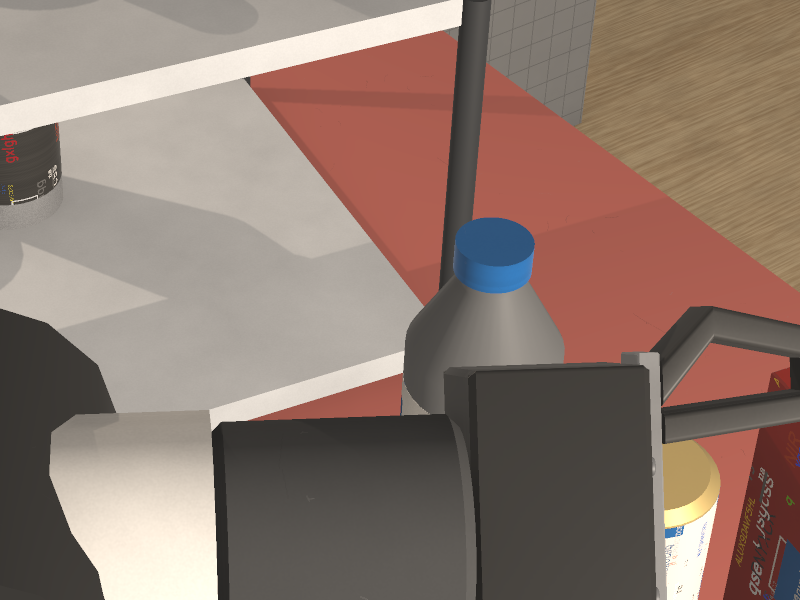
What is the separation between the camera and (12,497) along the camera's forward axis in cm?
51.1

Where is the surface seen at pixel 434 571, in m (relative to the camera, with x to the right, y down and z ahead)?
(0.009, 0.068, 0.532)

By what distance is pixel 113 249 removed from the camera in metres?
1.025

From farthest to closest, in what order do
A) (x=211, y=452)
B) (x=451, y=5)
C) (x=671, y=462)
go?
1. (x=451, y=5)
2. (x=671, y=462)
3. (x=211, y=452)

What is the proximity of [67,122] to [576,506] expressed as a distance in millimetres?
621

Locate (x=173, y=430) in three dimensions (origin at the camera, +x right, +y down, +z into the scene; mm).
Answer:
(-58, 33, 539)

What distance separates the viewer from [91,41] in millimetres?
827

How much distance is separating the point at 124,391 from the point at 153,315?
54 millimetres

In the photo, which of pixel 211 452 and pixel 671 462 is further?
pixel 671 462

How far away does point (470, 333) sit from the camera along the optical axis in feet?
2.618

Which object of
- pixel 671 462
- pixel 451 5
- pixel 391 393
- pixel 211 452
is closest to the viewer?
pixel 211 452

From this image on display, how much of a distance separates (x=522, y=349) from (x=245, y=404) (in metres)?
0.190

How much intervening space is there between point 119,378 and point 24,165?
127mm

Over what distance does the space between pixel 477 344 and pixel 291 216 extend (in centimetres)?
27.4

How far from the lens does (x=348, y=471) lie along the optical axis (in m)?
0.535

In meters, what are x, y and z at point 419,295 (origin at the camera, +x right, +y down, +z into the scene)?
(0.010, -0.002, 1.031)

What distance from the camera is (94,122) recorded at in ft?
3.628

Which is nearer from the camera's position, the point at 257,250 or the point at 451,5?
the point at 451,5

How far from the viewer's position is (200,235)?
3.401ft

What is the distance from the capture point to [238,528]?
1.726 feet

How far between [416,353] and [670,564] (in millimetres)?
133

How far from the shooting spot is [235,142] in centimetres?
109.8
